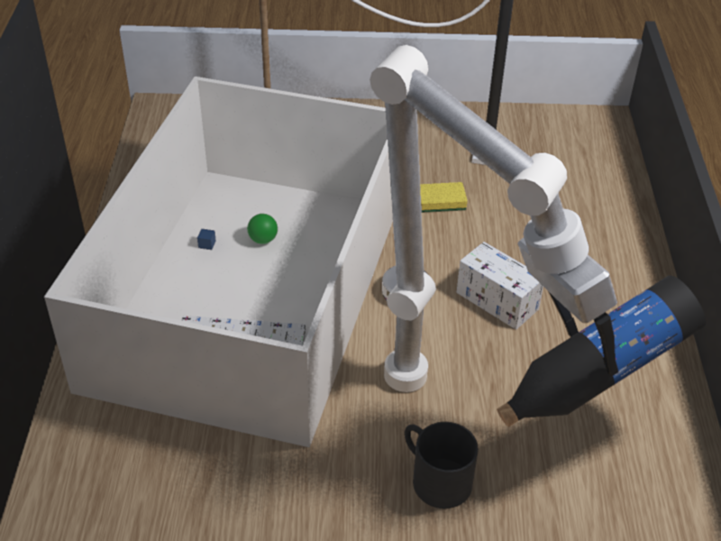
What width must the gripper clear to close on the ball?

0.06 m

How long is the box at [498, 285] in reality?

0.16 m

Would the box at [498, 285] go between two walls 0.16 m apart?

yes

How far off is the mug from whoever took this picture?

1.58 m

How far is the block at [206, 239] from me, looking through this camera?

1.90 m

